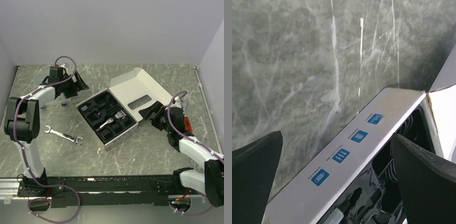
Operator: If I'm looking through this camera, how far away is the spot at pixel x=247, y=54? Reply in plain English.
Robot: About 6.6 inches from the camera.
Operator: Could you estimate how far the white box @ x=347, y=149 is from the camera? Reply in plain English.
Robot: I'd estimate 8.3 inches.
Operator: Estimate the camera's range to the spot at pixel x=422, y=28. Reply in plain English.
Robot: That's 12.1 inches.
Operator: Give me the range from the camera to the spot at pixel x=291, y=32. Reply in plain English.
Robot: About 7.3 inches from the camera.
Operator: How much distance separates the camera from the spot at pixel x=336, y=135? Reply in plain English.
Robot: 9.5 inches.
